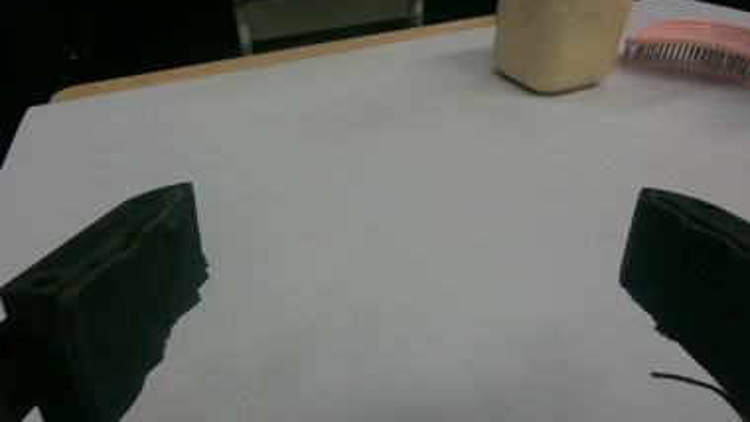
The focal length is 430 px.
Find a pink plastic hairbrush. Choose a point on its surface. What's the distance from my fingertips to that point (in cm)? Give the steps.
Where the fingertips would meet: pixel (407, 214), depth ≈ 11.4 cm
Pink plastic hairbrush: pixel (721, 50), depth ≈ 36.6 cm
Forward = object depth − fingertip depth = 36.6 − 11.4 = 25.2 cm
Right of the fingertips ≈ 29.2 cm
Down from the fingertips ≈ -12.5 cm
Distance = √(forward² + right² + down²) = √(25.2² + 29.2² + (-12.5)²) = 40.5 cm
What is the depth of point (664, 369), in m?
0.164
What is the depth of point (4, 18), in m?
1.081
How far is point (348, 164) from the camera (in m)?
0.284
